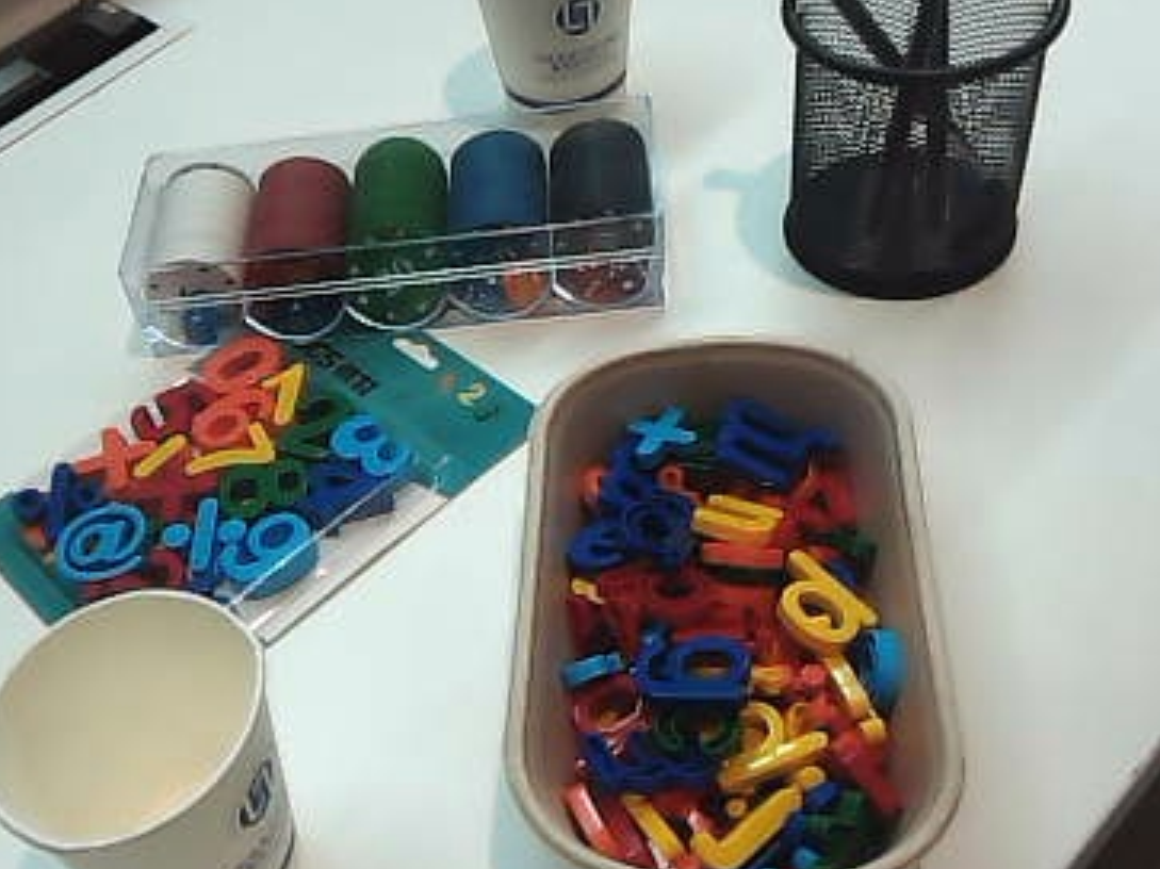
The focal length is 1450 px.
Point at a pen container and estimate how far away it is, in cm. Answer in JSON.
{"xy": [918, 116], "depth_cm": 47.3}
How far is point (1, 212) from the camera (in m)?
0.660
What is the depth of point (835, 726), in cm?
39.8
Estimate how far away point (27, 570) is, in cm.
51.3
